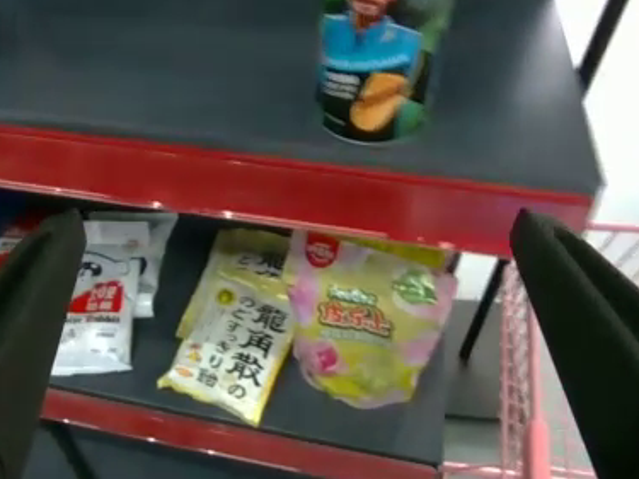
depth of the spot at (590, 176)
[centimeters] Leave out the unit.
29.3
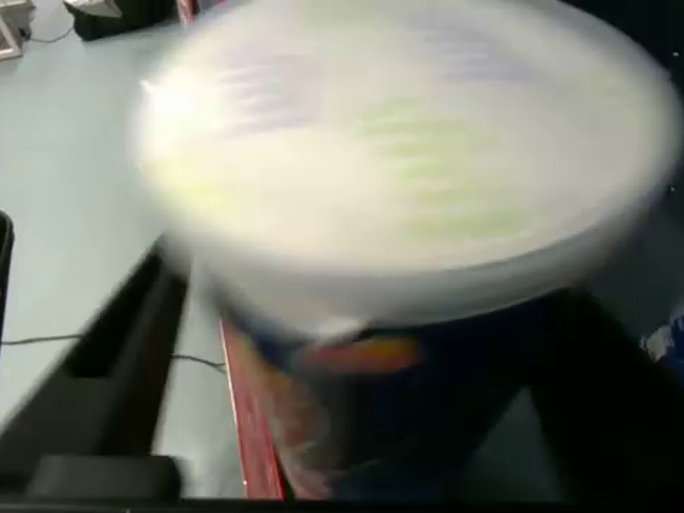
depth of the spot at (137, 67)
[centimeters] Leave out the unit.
206.5
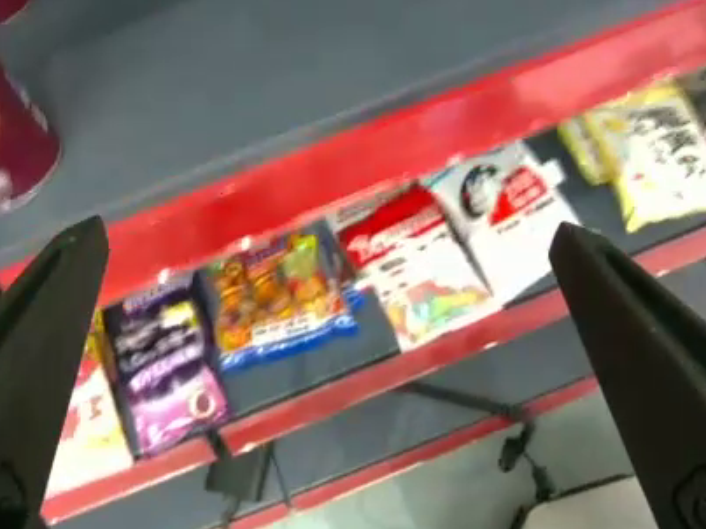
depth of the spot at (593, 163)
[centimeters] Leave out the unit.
75.1
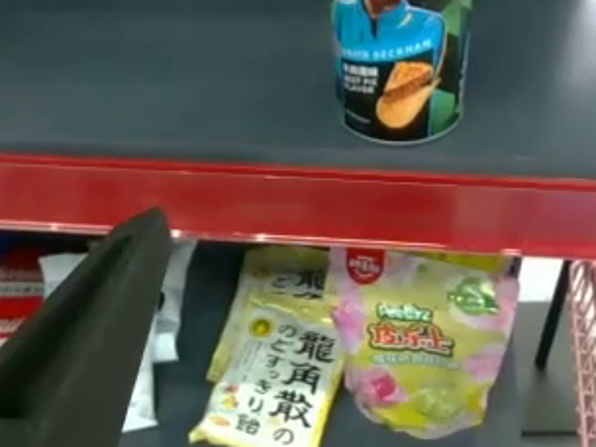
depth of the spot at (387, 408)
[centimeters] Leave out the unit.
63.3
